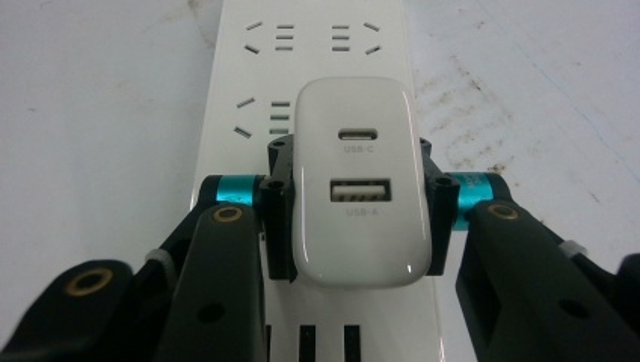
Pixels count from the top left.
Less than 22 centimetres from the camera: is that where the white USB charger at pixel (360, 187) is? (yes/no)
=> yes
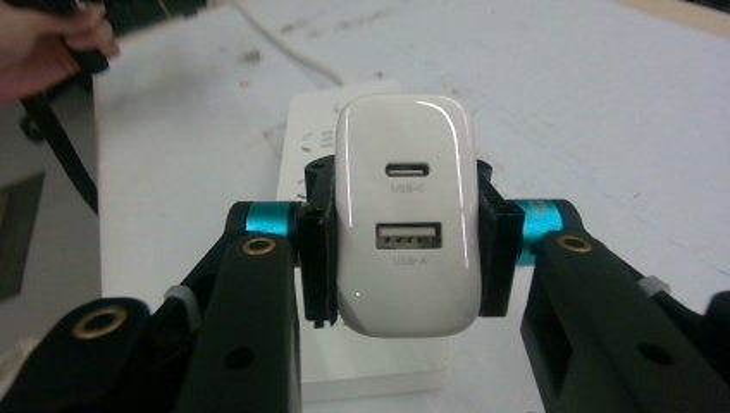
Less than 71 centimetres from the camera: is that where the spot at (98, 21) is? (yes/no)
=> yes
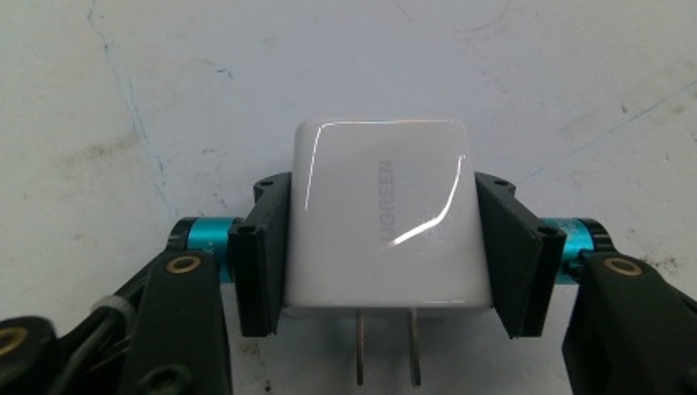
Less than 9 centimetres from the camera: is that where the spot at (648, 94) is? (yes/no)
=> no
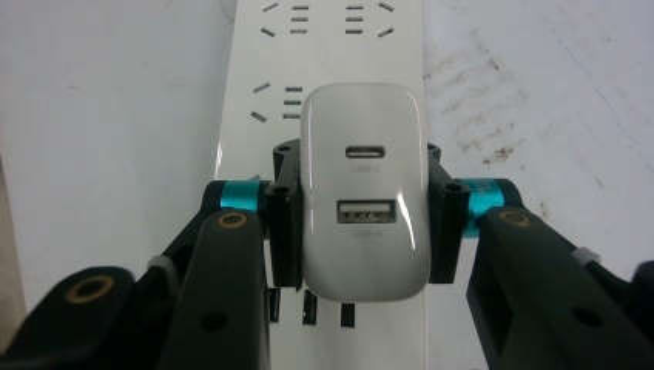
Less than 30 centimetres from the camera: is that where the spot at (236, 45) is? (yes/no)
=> yes
